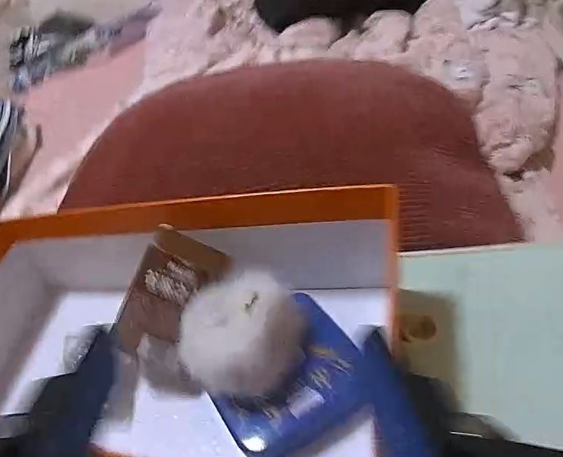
Judging by depth only, is the surface at (558, 41) nearer to the viewer than the surface at (270, 236)? Write 1 for yes and 0 for no.
0
What is the depth value of the surface at (137, 148)? Answer in cm. Answer in a sentence.
The estimated depth of the surface at (137, 148) from the camera is 32 cm.
Who's closer to the camera, the surface at (477, 112) or the surface at (2, 159)? Answer in a sentence.
The surface at (477, 112) and the surface at (2, 159) differ in depth, and the closer of them is the surface at (477, 112).
Is the surface at (185, 352) out past 10 cm from the camera? Write 1 for yes and 0 for no.
1
I'm wondering how far the surface at (378, 121) is from the surface at (270, 236). Answer in cm. Answer in a sentence.
The surface at (270, 236) and the surface at (378, 121) are 11 cm apart.
